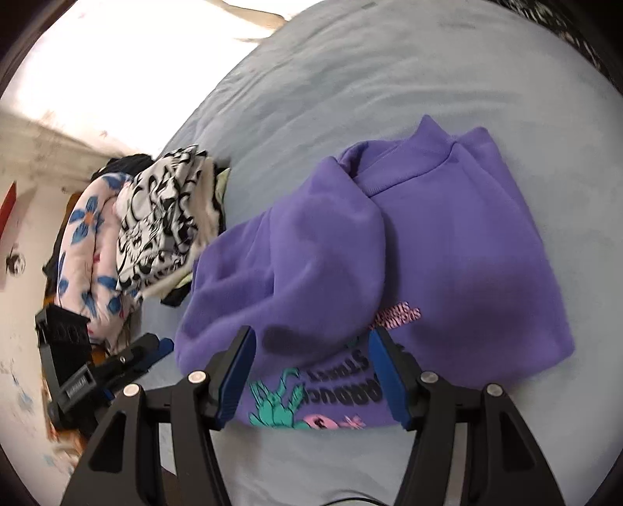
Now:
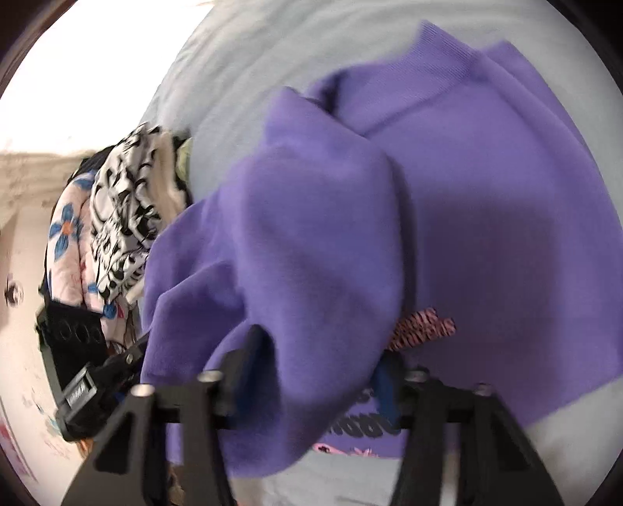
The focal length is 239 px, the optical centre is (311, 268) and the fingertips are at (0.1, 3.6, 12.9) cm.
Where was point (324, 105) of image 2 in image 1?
[348, 170]
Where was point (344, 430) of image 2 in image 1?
[338, 399]
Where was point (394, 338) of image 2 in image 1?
[379, 321]
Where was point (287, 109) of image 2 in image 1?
[329, 172]
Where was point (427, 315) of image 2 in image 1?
[402, 306]
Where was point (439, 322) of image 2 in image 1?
[410, 311]
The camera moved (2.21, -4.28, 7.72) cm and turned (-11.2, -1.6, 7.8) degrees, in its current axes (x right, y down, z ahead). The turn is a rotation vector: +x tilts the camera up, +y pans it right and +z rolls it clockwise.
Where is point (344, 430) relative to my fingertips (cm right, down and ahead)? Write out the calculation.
Match in image 1: (338, 399)
Lens distortion: too large to triangulate
Estimated depth ~ 15.0 cm
Right of the camera ~ 2.4 cm
Down from the camera ~ 12.4 cm
From the fingertips = (right, down, depth) - fingertips = (2.4, 12.4, 15.0) - (0.1, 3.6, 12.9) = (2.3, 8.8, 2.1) cm
Between the fingers? no
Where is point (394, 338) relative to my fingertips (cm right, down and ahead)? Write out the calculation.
Match in image 1: (379, 321)
Lens distortion: small
Without the rotation = (379, 321) rotated by (11.2, 1.6, -7.8) degrees = (388, 264)
Parallax in y = 264 - 338 = -74 px
Pixels from centre = 264 - 268 = -4 px
Depth = (focal length * move down - pixels from centre * move ahead) / parallax = (239 * (-4.28) - (-4) * 7.72) / (-74) = (-1022.92 - (-30.88)) / (-74) = -992.04 / (-74) = 13.4 cm
Right of the camera ~ 5.0 cm
Down from the camera ~ 4.3 cm
From the fingertips = (right, down, depth) - fingertips = (5.0, 4.3, 13.4) - (0.1, 3.6, 12.9) = (4.9, 0.7, 0.5) cm
Between the fingers? maybe
